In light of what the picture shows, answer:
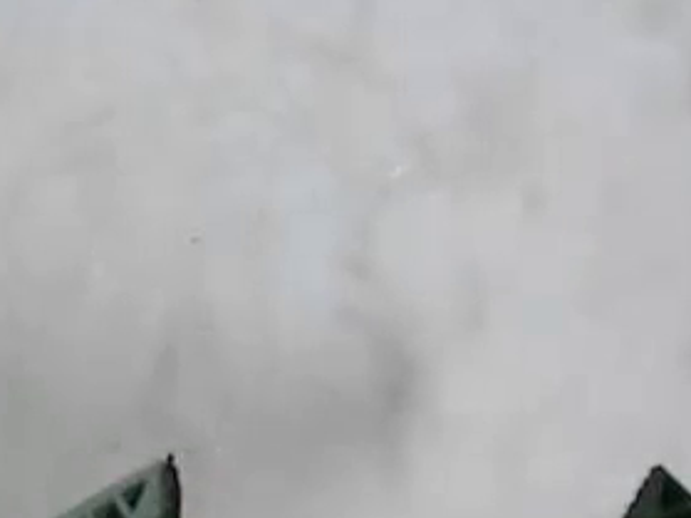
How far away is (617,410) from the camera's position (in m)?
0.148

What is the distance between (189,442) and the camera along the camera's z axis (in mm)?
148

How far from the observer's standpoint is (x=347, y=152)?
0.150 m

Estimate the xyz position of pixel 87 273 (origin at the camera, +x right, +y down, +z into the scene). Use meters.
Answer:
(-0.035, 0.002, 0.150)

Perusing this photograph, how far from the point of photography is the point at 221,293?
5.88 inches

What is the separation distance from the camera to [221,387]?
148 millimetres

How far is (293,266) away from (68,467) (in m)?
0.041

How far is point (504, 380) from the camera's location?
0.148m

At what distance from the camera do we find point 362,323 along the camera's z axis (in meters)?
0.149

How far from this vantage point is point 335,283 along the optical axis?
5.88 inches

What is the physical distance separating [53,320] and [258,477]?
3.5 cm

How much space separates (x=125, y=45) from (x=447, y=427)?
0.066 metres

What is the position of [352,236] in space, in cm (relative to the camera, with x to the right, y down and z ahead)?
(0.1, -0.3, 15.0)

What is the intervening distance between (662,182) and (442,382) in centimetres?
3.8

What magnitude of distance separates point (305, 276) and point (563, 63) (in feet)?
0.141

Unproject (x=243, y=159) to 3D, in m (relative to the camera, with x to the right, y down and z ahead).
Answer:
(-0.014, -0.013, 0.150)

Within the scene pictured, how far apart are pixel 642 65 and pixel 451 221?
3.1 centimetres

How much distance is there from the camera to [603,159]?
15.0 centimetres
